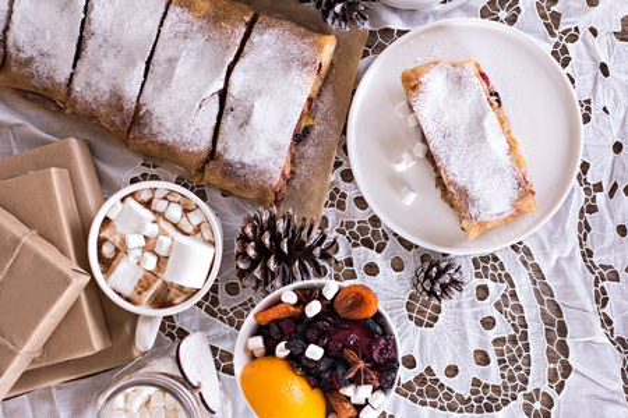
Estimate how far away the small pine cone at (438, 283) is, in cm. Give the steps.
Edge pixels: (412, 281), (464, 281)
Physical size ≈ 4.5 cm
Apparent size = 464 - 412 = 52 px
Focal length ≈ 1300 px
Distance from the camera = focal length · physical size / apparent size = 1300 · 4.5 / 52 = 112.5 cm
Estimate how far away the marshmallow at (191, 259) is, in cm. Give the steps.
Edge pixels: (196, 239), (182, 286)
Physical size ≈ 4.1 cm
Apparent size = √((196 - 182)² + (286 - 239)²) = 49 px
Distance from the camera = focal length · physical size / apparent size = 1300 · 4.1 / 49 = 108.8 cm
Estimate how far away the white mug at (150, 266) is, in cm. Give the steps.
Edge pixels: (107, 297), (204, 202)
Physical size ≈ 11.4 cm
Apparent size = √((204 - 107)² + (297 - 202)²) = 136 px
Distance from the camera = focal length · physical size / apparent size = 1300 · 11.4 / 136 = 109.0 cm
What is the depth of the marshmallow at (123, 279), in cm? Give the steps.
Edge pixels: (135, 263), (115, 291)
Physical size ≈ 2.9 cm
Apparent size = √((135 - 115)² + (291 - 263)²) = 34 px
Distance from the camera = focal length · physical size / apparent size = 1300 · 2.9 / 34 = 110.9 cm
